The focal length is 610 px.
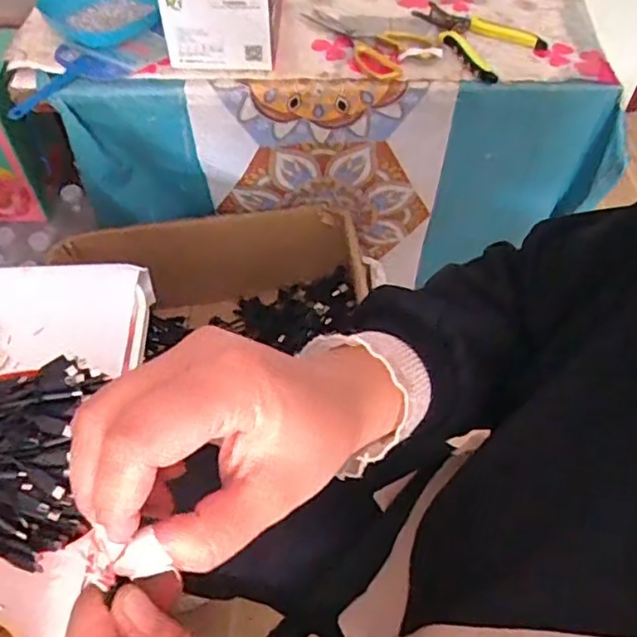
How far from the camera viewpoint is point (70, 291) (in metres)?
0.555

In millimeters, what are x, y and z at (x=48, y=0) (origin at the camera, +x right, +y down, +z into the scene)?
(-330, -390, 744)

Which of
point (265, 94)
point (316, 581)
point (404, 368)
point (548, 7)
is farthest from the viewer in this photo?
point (548, 7)

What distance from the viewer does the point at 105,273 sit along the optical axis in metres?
0.570

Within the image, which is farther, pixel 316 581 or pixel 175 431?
pixel 316 581

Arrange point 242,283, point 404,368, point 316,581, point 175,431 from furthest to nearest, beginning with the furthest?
point 242,283 > point 316,581 > point 404,368 > point 175,431

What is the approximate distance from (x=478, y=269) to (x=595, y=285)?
94mm

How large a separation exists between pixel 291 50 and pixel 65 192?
0.510 m

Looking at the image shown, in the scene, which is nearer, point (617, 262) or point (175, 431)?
point (175, 431)

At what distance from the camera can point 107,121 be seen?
730mm

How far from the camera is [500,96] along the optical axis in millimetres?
712

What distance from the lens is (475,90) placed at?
70.8cm

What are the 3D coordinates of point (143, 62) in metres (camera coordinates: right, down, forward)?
(-0.205, -0.302, 0.714)

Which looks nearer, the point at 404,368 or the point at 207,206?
the point at 404,368

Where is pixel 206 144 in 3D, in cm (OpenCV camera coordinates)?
(-14.1, -22.1, 76.9)

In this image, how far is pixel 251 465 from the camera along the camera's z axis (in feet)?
0.739

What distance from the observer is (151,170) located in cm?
80.2

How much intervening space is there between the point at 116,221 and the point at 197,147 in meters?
0.183

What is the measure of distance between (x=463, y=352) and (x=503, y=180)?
0.595 m

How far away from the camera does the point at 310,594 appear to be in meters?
0.505

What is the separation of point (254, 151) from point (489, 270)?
47.3 centimetres

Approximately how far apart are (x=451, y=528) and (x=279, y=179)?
0.589m

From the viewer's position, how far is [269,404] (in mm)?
218
